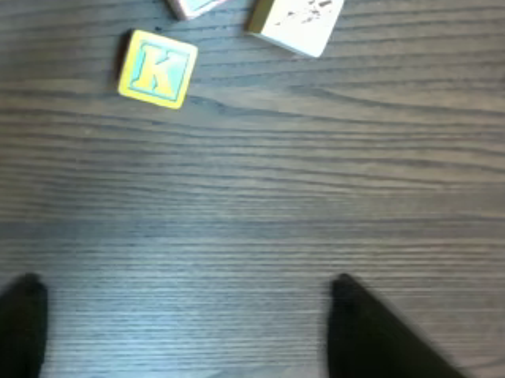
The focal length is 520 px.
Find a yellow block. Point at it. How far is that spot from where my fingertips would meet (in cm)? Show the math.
Where the fingertips would meet: at (174, 301), depth: about 9.5 cm
Yellow block: at (162, 57), depth: about 22.7 cm
Forward = object depth - fingertip depth = 22.7 - 9.5 = 13.2 cm
Right of the fingertips: about -0.7 cm
Down from the fingertips: about -6.1 cm
Distance = sqrt(forward^2 + right^2 + down^2) = sqrt(13.2^2 + (-0.7)^2 + (-6.1)^2) = 14.6 cm
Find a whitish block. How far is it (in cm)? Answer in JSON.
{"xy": [298, 8], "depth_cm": 23.1}
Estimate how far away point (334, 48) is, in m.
0.267
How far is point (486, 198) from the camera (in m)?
0.295
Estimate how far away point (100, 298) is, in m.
0.277
